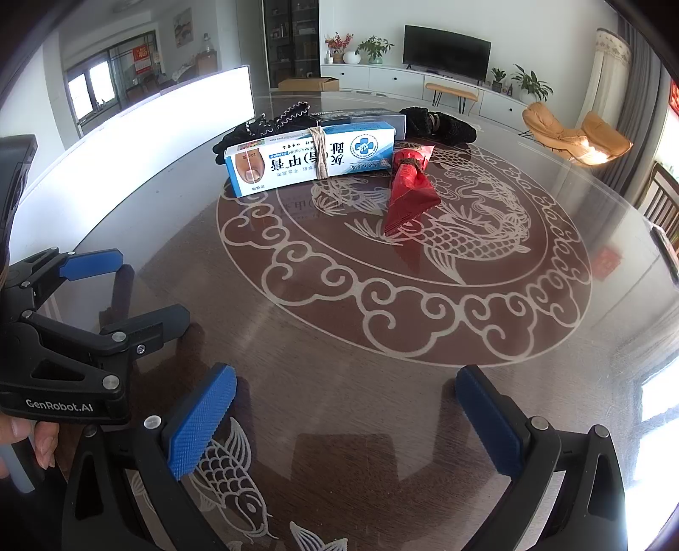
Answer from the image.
[INFO] depth to the spot at pixel (388, 474): 87 millimetres
[INFO] red wrapped cone position in the image: (408, 191)
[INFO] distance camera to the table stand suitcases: Not in frame
[INFO] the spot at pixel (419, 87) vs the spot at pixel (197, 303) depth delta: 1793 millimetres
